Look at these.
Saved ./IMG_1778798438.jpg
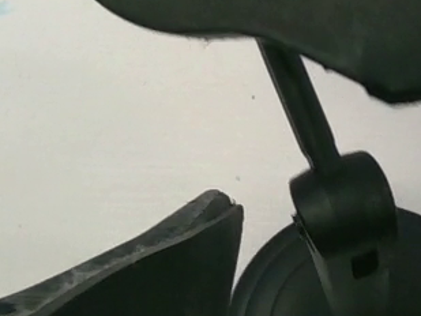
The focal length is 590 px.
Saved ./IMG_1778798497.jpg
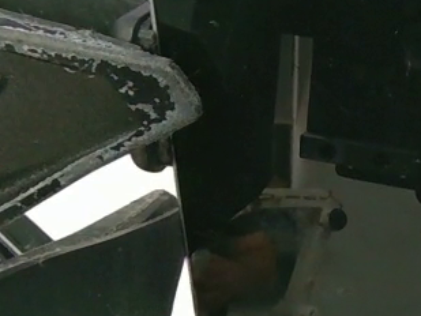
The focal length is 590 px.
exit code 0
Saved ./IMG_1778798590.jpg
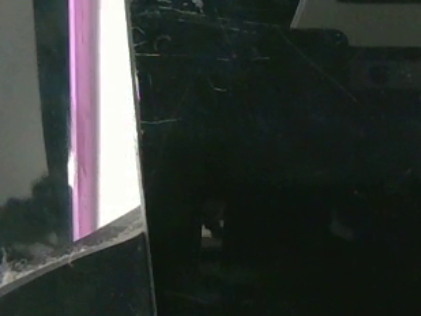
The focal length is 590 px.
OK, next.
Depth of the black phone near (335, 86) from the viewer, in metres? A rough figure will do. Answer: approximately 0.09 m
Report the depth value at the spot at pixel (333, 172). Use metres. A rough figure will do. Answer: approximately 0.09 m
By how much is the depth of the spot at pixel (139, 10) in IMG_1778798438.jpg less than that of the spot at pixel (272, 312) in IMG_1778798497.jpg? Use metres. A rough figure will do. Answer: 0.07 m
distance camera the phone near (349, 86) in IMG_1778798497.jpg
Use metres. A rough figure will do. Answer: approximately 0.11 m
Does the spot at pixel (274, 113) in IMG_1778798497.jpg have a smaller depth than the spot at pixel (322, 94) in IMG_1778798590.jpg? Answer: nope
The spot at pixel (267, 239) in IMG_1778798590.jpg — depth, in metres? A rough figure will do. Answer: approximately 0.10 m
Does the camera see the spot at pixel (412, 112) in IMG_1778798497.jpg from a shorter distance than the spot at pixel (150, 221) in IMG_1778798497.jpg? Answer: yep
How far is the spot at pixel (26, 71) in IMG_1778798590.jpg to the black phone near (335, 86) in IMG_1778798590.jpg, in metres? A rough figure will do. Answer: approximately 0.10 m
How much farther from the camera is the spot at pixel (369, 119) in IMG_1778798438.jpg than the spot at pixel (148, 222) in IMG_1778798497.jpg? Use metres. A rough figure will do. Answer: 0.15 m
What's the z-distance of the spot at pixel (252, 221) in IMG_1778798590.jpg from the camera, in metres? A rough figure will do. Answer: approximately 0.10 m
